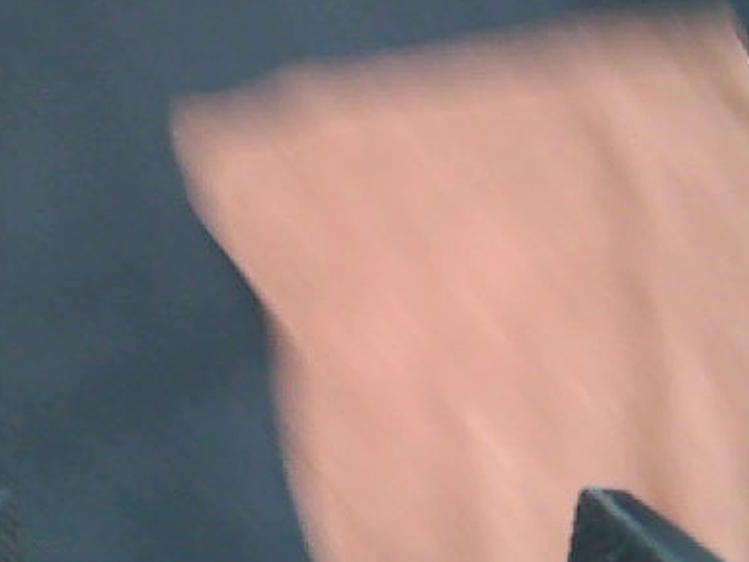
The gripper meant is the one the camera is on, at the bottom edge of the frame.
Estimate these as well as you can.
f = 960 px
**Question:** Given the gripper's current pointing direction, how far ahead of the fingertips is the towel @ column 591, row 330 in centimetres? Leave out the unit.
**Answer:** 33.0

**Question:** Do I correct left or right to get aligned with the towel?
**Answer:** right

